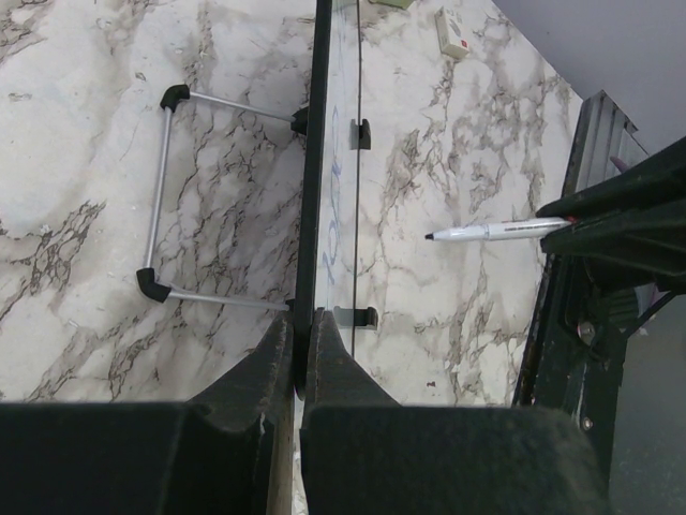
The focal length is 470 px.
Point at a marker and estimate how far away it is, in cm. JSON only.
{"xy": [533, 227], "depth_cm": 24.5}
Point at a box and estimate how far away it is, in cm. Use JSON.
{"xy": [451, 29], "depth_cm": 52.6}
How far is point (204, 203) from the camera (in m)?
0.330
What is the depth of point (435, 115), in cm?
49.0
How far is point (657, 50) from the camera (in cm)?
61.5
